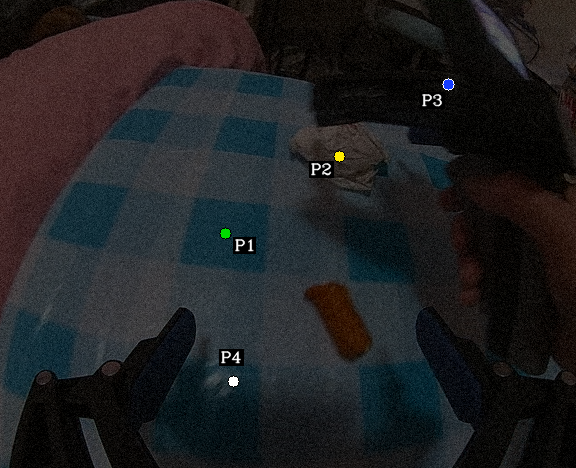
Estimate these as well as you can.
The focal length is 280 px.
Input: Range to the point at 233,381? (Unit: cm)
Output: Roughly 12.7 cm
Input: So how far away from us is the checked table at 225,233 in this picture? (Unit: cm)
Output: Roughly 18.1 cm
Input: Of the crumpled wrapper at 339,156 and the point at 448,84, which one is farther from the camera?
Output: The crumpled wrapper at 339,156
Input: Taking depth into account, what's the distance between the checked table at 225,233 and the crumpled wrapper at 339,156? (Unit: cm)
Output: Roughly 11.1 cm
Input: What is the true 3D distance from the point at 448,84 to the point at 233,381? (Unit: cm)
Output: Roughly 16.6 cm
